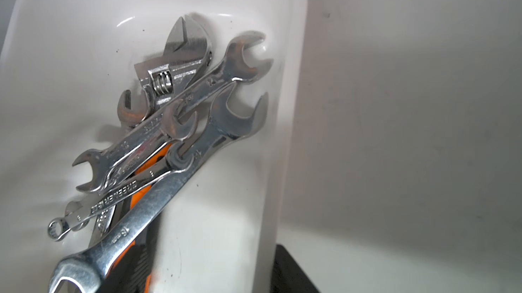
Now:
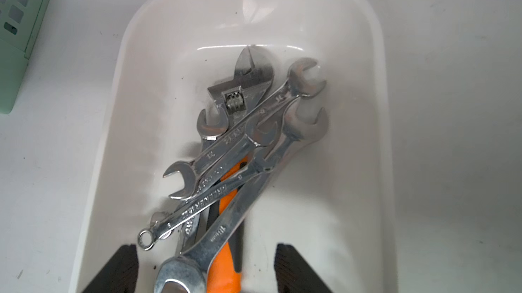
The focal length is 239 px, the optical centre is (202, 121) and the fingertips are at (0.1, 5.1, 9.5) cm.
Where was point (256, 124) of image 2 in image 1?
[176, 113]
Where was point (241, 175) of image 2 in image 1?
[153, 172]
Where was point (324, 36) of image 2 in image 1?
[268, 3]
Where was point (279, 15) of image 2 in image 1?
out of view
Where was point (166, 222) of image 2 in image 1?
[77, 214]
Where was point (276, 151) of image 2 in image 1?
[196, 146]
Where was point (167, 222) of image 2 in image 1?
[77, 214]
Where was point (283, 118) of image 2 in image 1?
[211, 107]
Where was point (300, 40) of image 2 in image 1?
[245, 8]
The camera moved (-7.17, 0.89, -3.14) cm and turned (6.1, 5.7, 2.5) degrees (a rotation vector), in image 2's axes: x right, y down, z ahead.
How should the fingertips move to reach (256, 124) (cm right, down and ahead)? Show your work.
In image 1: (176, 113)
Lens distortion: small
With the camera's turn undone = (176, 113) rotated by (-6.1, -5.7, -2.5) degrees = (152, 140)
Parallax in x = 152 - 256 = -104 px
Pixels from centre = 152 - 202 = -50 px
Depth = (focal length * move right - pixels from centre * move ahead) / parallax = (239 * (-7.17) - (-50) * (-3.14)) / (-104) = (-1713.63 - 157) / (-104) = -1870.63 / (-104) = 18.0 cm
Right of the camera = (x - centre x) * depth / focal length = (256 - 202) * 18.0 / 239 = 4.1 cm
Down from the camera = (y - centre y) * depth / focal length = (124 - 121) * 18.0 / 239 = 0.2 cm
Offset = (right, down, depth) - fingertips = (4.1, 0.2, 18.0) - (0.1, 5.1, 9.5) = (4.0, -4.9, 8.5) cm
Between the fingers? no
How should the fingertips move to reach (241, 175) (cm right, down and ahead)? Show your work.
In image 1: (153, 172)
Lens distortion: small
With the camera's turn undone = (153, 172) rotated by (-6.1, -5.7, -2.5) degrees = (129, 204)
Parallax in x = 129 - 241 = -112 px
Pixels from centre = 129 - 202 = -73 px
Depth = (focal length * move right - pixels from centre * move ahead) / parallax = (239 * (-7.17) - (-73) * (-3.14)) / (-112) = (-1713.63 - 229.22) / (-112) = -1942.85 / (-112) = 17.3 cm
Right of the camera ≈ 2.8 cm
Down from the camera ≈ 3.7 cm
Offset = (right, down, depth) - fingertips = (2.8, 3.7, 17.3) - (0.1, 5.1, 9.5) = (2.7, -1.4, 7.8) cm
Between the fingers? no
